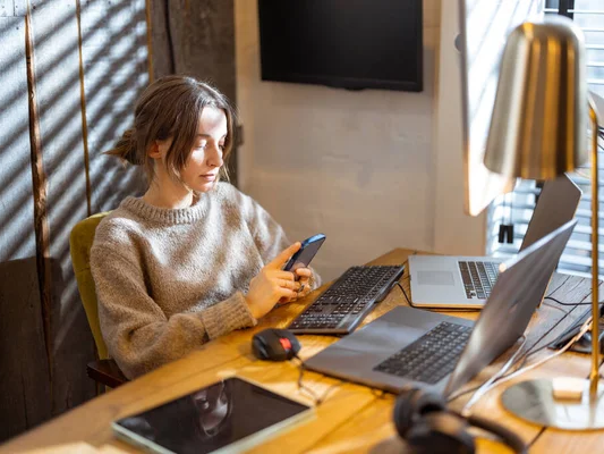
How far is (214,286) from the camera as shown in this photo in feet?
6.68

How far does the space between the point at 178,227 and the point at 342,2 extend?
1.00 meters

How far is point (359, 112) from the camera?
2763 mm

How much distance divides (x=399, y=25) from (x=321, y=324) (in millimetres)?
1135

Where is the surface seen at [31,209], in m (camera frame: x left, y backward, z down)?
(0.69, -2.24, -0.04)

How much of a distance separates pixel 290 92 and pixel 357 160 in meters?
0.32

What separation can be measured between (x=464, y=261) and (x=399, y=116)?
26.8 inches

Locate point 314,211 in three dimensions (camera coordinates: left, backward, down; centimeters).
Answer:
(-4, -294, -5)

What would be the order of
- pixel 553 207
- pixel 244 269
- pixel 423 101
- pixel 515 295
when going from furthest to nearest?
pixel 423 101 > pixel 244 269 > pixel 553 207 > pixel 515 295

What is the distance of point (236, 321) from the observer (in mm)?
1788

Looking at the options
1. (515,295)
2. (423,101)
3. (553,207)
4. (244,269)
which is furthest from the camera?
(423,101)

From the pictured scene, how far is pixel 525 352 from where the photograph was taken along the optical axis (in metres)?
1.68

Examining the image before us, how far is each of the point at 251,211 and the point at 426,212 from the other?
2.30 feet

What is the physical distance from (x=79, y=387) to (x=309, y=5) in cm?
134

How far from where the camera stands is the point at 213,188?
2.20 metres

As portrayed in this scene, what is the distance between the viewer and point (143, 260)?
195cm

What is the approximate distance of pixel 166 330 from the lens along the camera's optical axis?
5.75ft

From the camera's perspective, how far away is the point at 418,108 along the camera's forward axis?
2.66m

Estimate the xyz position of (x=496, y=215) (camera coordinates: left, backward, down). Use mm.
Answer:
(-592, -2671, -36)

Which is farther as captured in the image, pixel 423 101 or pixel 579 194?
pixel 423 101

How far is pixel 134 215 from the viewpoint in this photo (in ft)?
6.53

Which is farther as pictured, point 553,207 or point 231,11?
point 231,11

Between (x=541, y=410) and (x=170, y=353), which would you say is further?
(x=170, y=353)
